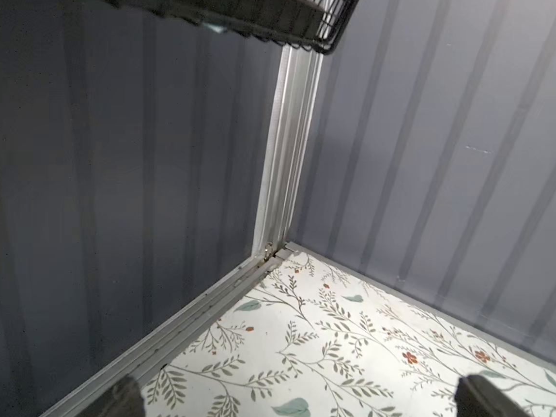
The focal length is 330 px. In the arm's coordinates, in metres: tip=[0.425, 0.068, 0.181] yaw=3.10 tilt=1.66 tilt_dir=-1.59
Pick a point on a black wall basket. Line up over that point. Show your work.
Black wall basket: at (275, 18)
Spot straight below the gripper: below the image
Gap right in the image ~ -0.025 m
Gap up in the image ~ 0.068 m
Image right, in the arm's axes = (cos(yaw), sin(yaw)) = (cos(3.10), sin(3.10)) = (-0.999, 0.042)
Image up, in the arm's axes = (-sin(yaw), cos(yaw)) = (-0.042, -0.999)
Move = gap right * image right + gap up * image up = -0.025 * (-0.999, 0.042) + 0.068 * (-0.042, -0.999) = (0.022, -0.069) m
Target = tip + move = (0.425, 0.068) + (0.022, -0.069) = (0.447, -0.001) m
Length of the move = sqrt(0.022**2 + (-0.069)**2) = 0.072 m
Lined up before the move (within 0.02 m)? 0.072 >= 0.02, so no
